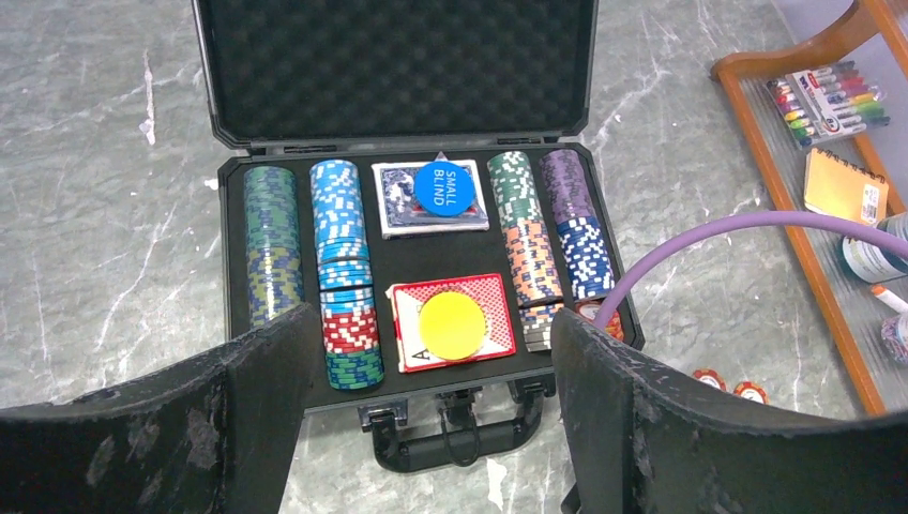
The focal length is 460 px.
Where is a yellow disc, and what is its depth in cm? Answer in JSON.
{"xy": [452, 318], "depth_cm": 34.1}
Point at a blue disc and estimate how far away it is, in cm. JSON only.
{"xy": [442, 184], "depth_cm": 37.6}
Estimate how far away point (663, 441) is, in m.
0.07
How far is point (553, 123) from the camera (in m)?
0.45
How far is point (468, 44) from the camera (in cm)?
41.0
